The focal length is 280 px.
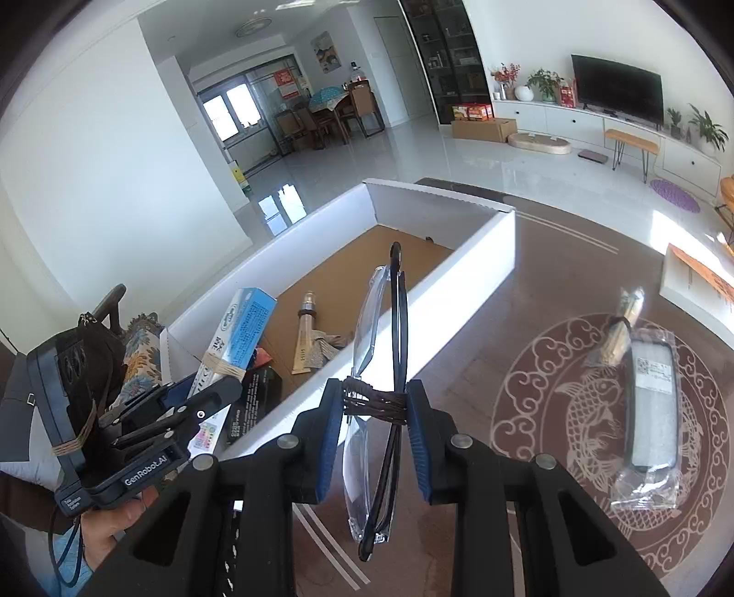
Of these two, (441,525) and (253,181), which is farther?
(253,181)

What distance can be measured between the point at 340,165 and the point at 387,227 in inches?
120.30

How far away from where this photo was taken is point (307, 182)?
299.5cm

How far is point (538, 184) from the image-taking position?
1543 mm

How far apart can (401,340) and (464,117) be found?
3.164 meters

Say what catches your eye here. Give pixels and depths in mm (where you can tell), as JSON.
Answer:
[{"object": "white flat box", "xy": [697, 284]}, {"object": "folded glasses", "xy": [383, 349]}, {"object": "bench", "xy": [528, 294], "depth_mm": 342}]

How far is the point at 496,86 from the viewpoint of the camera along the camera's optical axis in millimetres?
1984

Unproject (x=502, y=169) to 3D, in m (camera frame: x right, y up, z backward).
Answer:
(1.017, 1.135, -1.822)

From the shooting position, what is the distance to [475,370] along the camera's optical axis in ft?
0.978

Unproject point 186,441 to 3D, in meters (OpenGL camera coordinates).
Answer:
(-0.107, -0.073, -0.126)

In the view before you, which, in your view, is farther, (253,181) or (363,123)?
(253,181)

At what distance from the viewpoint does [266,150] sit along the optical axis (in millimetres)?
4612

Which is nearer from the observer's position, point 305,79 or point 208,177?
point 208,177

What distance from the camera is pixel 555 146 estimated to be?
172.1 centimetres

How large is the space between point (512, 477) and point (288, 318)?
430 mm

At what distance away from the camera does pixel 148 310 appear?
1.699 metres

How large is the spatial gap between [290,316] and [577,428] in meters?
0.435

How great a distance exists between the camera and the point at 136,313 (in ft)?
5.348
